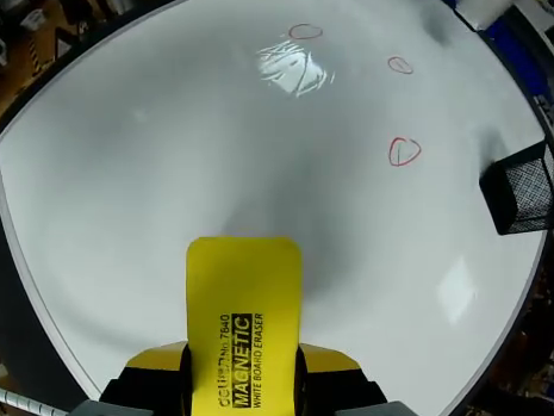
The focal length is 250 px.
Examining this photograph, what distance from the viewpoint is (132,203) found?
0.545 feet

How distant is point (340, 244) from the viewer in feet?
0.59

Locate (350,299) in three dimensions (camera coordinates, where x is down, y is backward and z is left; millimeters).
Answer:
(66, -172, -56)

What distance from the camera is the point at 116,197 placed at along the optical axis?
0.542ft

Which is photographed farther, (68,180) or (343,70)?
(343,70)

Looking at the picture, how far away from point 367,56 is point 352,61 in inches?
1.05

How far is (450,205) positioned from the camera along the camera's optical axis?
20.3cm

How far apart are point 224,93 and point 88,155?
129mm

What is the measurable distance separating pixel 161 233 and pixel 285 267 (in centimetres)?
10.9

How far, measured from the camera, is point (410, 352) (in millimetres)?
169

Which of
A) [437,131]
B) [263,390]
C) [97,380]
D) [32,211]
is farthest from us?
[437,131]

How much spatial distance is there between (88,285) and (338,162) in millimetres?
220

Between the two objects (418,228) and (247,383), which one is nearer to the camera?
(247,383)

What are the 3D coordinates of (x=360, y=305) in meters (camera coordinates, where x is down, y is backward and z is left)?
(0.071, -0.172, -0.065)

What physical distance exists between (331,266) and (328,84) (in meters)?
0.16

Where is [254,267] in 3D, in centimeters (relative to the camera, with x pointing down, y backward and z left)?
(2.3, -9.4, 0.9)

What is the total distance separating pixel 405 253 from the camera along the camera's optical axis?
0.609 feet

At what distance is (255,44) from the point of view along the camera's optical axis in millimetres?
212

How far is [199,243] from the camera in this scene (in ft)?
0.30

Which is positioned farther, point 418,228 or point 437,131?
point 437,131

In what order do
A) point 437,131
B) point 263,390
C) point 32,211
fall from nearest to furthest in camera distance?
point 263,390 < point 32,211 < point 437,131

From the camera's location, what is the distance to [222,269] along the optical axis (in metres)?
0.09

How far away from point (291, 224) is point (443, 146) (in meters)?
0.19
